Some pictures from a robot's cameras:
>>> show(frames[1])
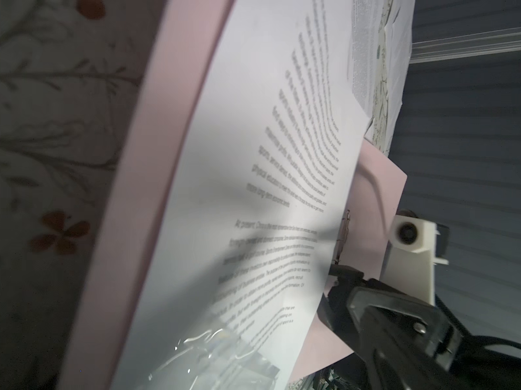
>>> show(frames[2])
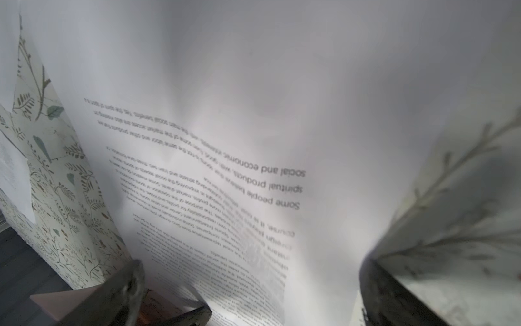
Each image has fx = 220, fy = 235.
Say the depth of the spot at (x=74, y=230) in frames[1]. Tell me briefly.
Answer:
About 0.069 m from the camera.
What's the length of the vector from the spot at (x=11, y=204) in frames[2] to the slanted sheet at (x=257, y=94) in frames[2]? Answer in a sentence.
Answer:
They're about 0.687 m apart.
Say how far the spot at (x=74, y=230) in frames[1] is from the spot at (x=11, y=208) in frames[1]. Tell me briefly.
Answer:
About 0.016 m, straight-line.
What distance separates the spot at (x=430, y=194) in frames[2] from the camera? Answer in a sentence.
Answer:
I'd say 0.070 m.
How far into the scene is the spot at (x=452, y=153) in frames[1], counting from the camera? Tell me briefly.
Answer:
0.648 m.
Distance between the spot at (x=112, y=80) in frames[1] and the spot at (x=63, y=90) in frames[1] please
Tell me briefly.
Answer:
Best guess: 0.014 m.
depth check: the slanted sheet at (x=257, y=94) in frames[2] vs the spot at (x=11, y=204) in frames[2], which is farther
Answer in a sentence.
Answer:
The spot at (x=11, y=204) in frames[2] lies farther out.
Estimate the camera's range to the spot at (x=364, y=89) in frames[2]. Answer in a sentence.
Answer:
I'd say 0.063 m.
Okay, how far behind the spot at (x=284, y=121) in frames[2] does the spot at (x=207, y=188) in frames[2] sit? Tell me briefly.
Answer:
Just about 0.041 m.
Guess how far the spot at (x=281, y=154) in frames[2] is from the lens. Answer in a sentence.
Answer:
That's 0.087 m.
